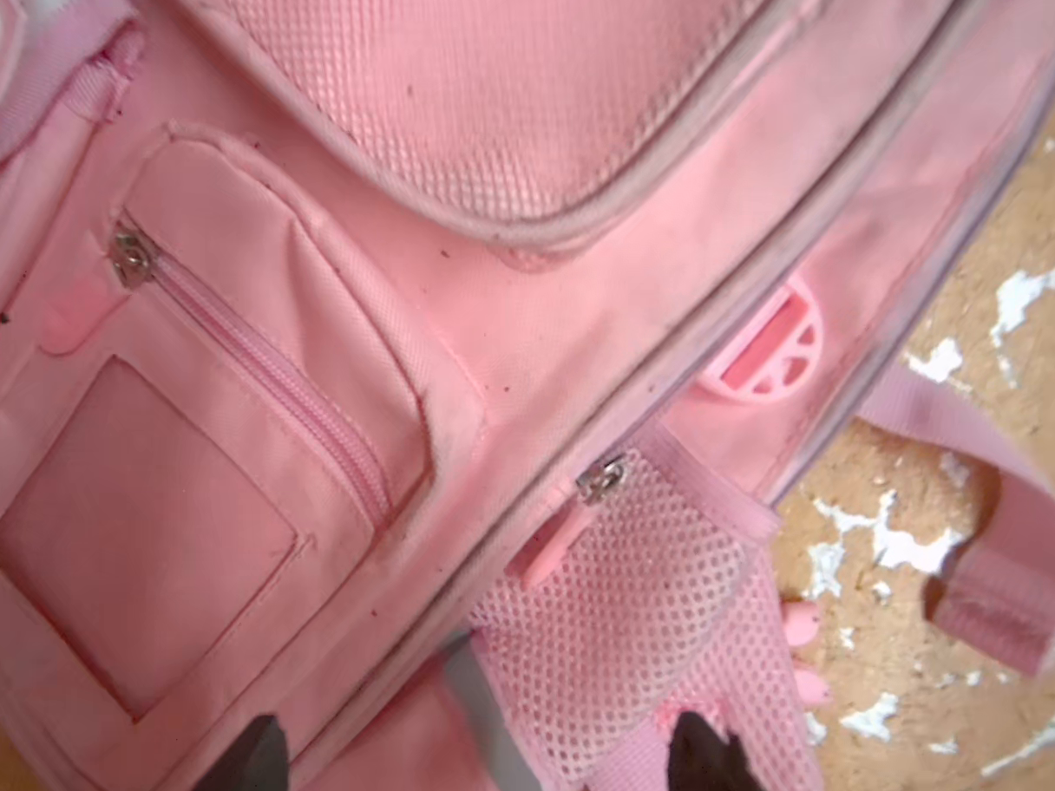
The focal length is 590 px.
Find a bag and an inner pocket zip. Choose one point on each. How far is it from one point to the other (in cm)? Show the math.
Bag: at (317, 290), depth ≈ 13.1 cm
Inner pocket zip: at (139, 258), depth ≈ 15.0 cm
Gap in the image plane ≈ 5.2 cm
Depth gap = 15.0 - 13.1 = 1.9 cm
Distance = √(gap in the image plane² + depth gap²) = √(5.2² + 1.9²) = 5.5 cm
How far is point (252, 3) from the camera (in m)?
0.118
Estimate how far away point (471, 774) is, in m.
0.151
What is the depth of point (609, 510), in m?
0.152
